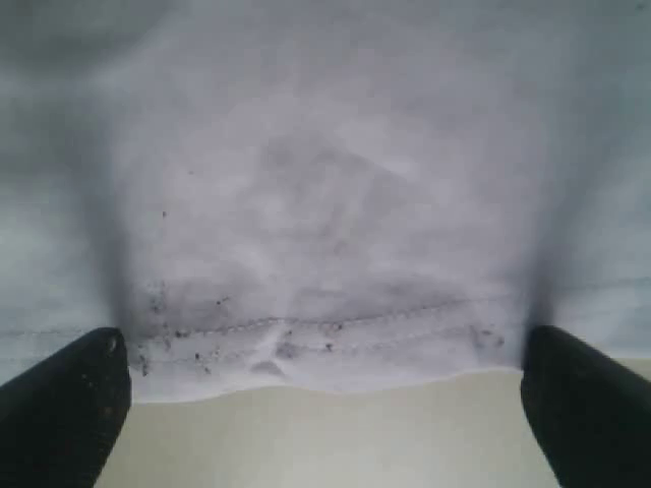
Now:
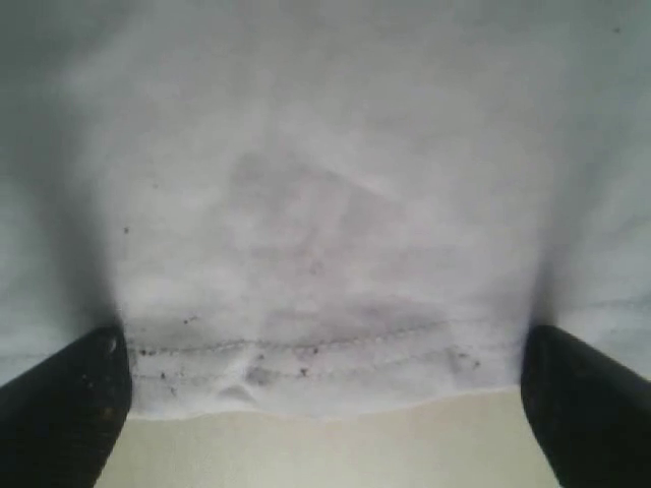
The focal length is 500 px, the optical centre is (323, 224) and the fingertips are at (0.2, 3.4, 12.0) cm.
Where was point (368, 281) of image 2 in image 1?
[390, 259]
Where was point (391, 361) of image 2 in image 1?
[413, 336]
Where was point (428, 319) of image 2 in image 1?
[451, 296]
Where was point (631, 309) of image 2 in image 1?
[647, 288]
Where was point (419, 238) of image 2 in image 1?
[438, 218]
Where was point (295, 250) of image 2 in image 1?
[320, 231]
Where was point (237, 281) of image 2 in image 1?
[266, 261]
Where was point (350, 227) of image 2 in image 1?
[371, 208]
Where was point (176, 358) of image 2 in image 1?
[210, 338]
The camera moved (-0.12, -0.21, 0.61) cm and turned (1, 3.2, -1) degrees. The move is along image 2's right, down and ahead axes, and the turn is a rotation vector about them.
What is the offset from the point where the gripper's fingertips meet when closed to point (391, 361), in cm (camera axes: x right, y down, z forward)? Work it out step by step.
Same point in image 1: (413, 336)
Lens distortion: small
With the camera's turn undone = (413, 336) rotated by (-1, -3.2, 1) degrees = (383, 346)
Parallax in y = 346 - 361 = -15 px
Pixels from centre = 346 - 224 = 122 px
Depth = (focal length * move down - pixels from centre * move ahead) / parallax = (500 * (-0.21) - 122 * 0.61) / (-15) = (-105 - 74.42) / (-15) = -179.42 / (-15) = 12.0 cm
Right of the camera = (x - centre x) * depth / focal length = (391 - 323) * 12.0 / 500 = 1.6 cm
Down from the camera = (y - centre y) * depth / focal length = (361 - 224) * 12.0 / 500 = 3.3 cm
From the fingertips = (right, down, depth) - fingertips = (1.6, 3.3, 12.0) - (0.2, 3.4, 12.0) = (1.4, -0.1, 0.0) cm
Between the fingers? yes
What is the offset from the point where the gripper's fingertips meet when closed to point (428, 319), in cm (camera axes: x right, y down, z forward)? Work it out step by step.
Same point in image 1: (451, 296)
Lens distortion: small
With the camera's turn undone = (451, 296) rotated by (-1, -3.2, 1) degrees = (421, 306)
Parallax in y = 306 - 319 = -13 px
Pixels from centre = 306 - 224 = 82 px
Depth = (focal length * move down - pixels from centre * move ahead) / parallax = (500 * (-0.21) - 82 * 0.61) / (-13) = (-105 - 50.02) / (-13) = -155.02 / (-13) = 11.9 cm
Right of the camera = (x - centre x) * depth / focal length = (428 - 323) * 11.9 / 500 = 2.5 cm
Down from the camera = (y - centre y) * depth / focal length = (319 - 224) * 11.9 / 500 = 2.3 cm
From the fingertips = (right, down, depth) - fingertips = (2.5, 2.3, 11.9) - (0.2, 3.4, 12.0) = (2.3, -1.1, -0.1) cm
Between the fingers? maybe
